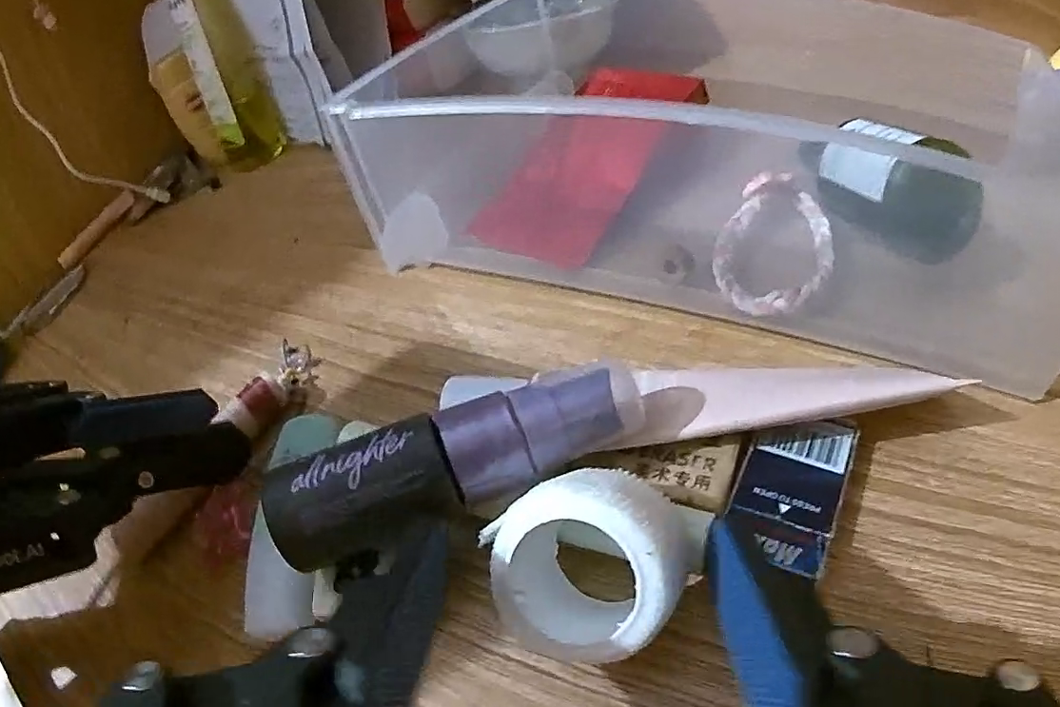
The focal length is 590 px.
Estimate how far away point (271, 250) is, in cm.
27.2
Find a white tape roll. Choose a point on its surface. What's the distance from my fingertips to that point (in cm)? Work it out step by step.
Where the fingertips would meet: at (581, 545), depth ≈ 12.9 cm
White tape roll: at (540, 609), depth ≈ 11.4 cm
Ahead = object depth − fingertip depth = 11.4 − 12.9 = -1.5 cm
Right of the fingertips ≈ -0.8 cm
Down from the fingertips ≈ 1.0 cm
Straight-line distance = √(ahead² + right² + down²) = √((-1.5)² + (-0.8)² + 1.0²) = 2.0 cm
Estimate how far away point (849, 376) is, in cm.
14.5
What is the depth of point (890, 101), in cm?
23.4
